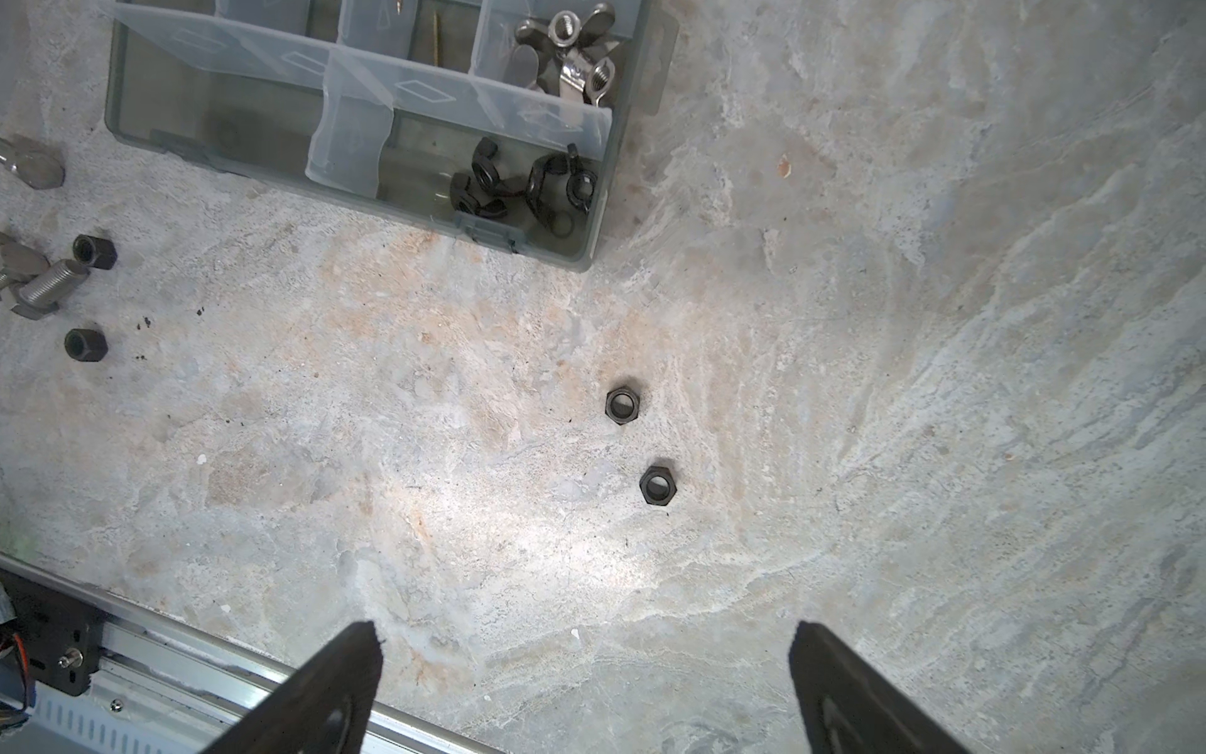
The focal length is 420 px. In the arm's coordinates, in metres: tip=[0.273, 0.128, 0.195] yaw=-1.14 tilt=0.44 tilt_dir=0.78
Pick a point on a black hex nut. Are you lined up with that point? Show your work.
Black hex nut: at (659, 488)
Going straight down, the gripper lands at: (621, 471)
Offset right in the picture ≈ 0.025 m
Offset up in the picture ≈ -0.008 m
Picture right, in the arm's axes = (cos(yaw), sin(yaw)) = (cos(-1.14), sin(-1.14)) = (0.418, -0.909)
Picture up, in the arm's axes = (-sin(yaw), cos(yaw)) = (0.909, 0.418)
Move = offset right × picture right + offset up × picture up = 0.025 × (0.418, -0.909) + (-0.008) × (0.909, 0.418) = (0.003, -0.026) m
New position = tip + move = (0.273, 0.128) + (0.003, -0.026) = (0.276, 0.102) m
Distance to move = √(0.003² + (-0.026)²) = 0.026 m
Lined up (within 0.02 m)? 0.026 ≥ 0.02, so no
